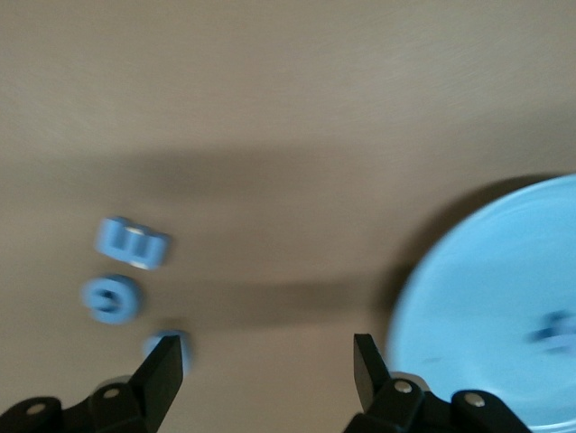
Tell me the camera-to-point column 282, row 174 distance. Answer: 20.5 centimeters
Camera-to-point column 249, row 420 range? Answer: 24.9 centimeters
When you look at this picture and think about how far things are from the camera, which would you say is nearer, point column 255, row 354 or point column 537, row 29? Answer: point column 537, row 29
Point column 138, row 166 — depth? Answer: 20.9 centimeters
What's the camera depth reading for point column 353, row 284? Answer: 21.9 centimeters
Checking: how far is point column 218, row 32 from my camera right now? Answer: 18.9 centimeters
